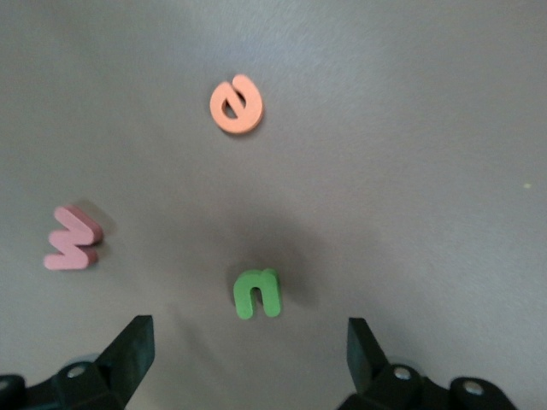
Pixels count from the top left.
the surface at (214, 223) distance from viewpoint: 17.6 centimeters
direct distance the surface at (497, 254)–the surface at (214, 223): 14.6 centimeters
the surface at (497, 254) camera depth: 16.8 centimeters
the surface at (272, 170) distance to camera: 17.0 centimeters
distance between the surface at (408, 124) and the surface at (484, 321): 11.1 centimeters
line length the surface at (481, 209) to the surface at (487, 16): 9.2 centimeters
